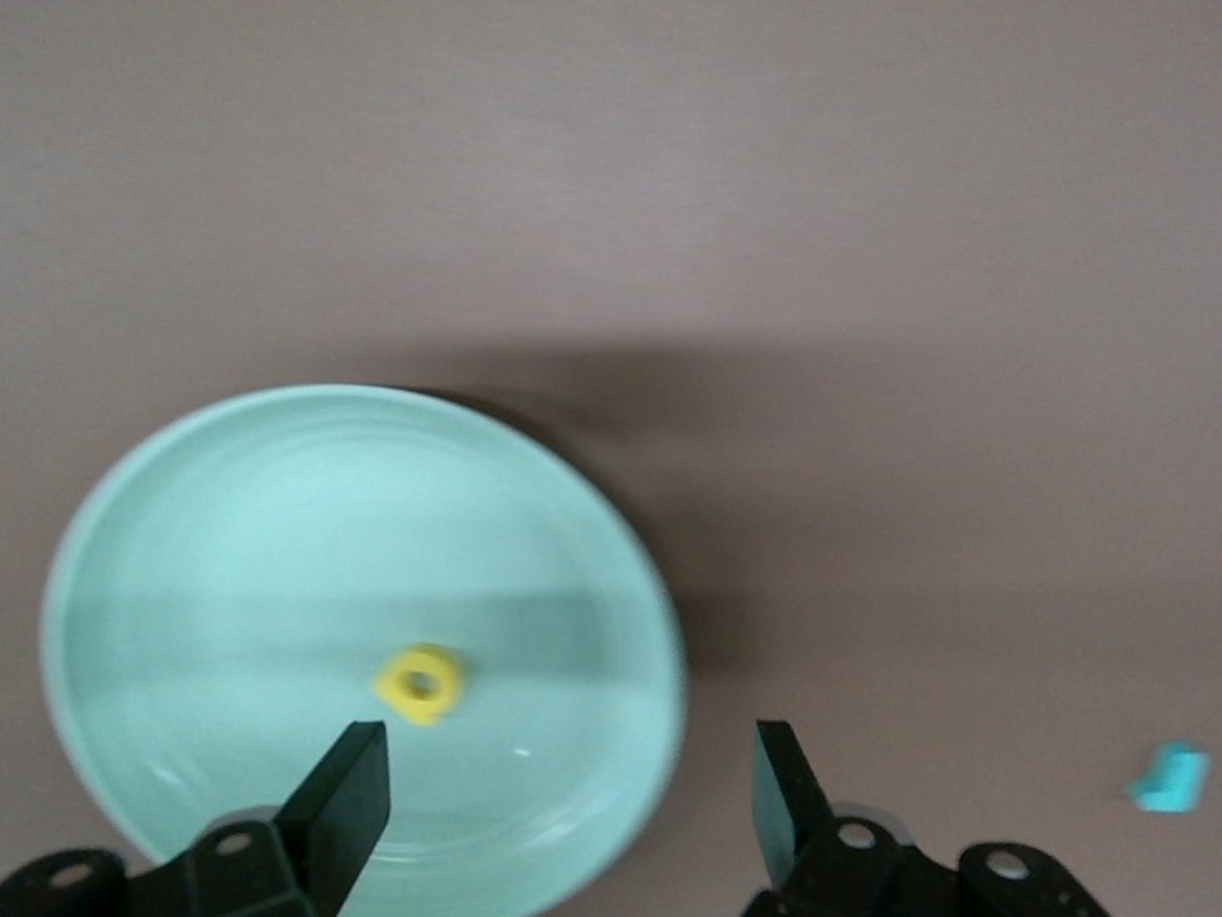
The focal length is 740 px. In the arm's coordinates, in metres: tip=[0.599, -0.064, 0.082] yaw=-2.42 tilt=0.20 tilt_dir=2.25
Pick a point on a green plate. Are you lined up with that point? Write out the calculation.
Green plate: pixel (294, 535)
Spot straight below the gripper: (586, 590)
Error right in the picture ≈ -0.095 m
Error up in the picture ≈ 0.019 m
Picture right, in the arm's axes = (cos(yaw), sin(yaw)) = (cos(-2.42), sin(-2.42)) = (-0.751, -0.661)
Picture up, in the arm's axes = (-sin(yaw), cos(yaw)) = (0.661, -0.751)
Move = error right · picture right + error up · picture up = -0.095 · (-0.751, -0.661) + 0.019 · (0.661, -0.751) = (0.084, 0.049) m
New position = tip + move = (0.599, -0.064) + (0.084, 0.049) = (0.683, -0.015) m
Length of the move = √(0.084² + 0.049²) = 0.097 m
Lined up (within 0.02 m)? 0.097 ≥ 0.02, so no
